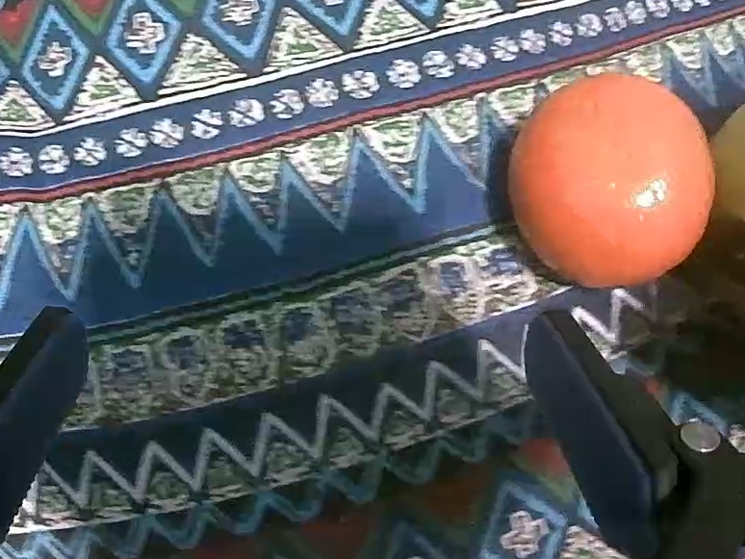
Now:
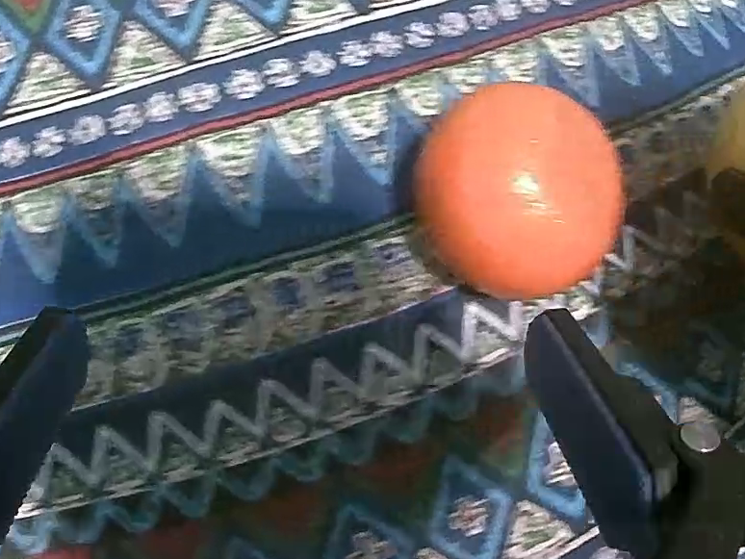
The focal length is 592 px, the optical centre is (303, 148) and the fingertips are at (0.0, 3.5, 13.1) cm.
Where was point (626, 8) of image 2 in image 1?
[736, 15]
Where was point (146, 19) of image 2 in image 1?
[302, 7]
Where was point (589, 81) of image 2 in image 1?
[707, 83]
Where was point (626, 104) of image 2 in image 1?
[733, 107]
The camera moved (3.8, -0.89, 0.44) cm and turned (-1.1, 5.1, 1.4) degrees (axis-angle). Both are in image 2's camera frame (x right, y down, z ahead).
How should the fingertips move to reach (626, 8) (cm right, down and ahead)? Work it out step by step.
Same point in image 1: (736, 15)
Lens distortion: too large to triangulate
Estimated depth ≈ 23.7 cm
Right of the camera ≈ 14.8 cm
Down from the camera ≈ -6.5 cm
From the fingertips = (right, down, depth) − fingertips = (14.8, -6.5, 23.7) − (0.0, 3.5, 13.1) = (14.8, -10.0, 10.6) cm
Between the fingers? no
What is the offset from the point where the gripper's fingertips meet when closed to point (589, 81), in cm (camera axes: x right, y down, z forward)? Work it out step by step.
Same point in image 1: (707, 83)
Lens distortion: too large to triangulate
Estimated depth ≈ 22.4 cm
Right of the camera ≈ 11.9 cm
Down from the camera ≈ -2.8 cm
From the fingertips = (right, down, depth) − fingertips = (11.9, -2.8, 22.4) − (0.0, 3.5, 13.1) = (11.9, -6.3, 9.3) cm
Between the fingers? no
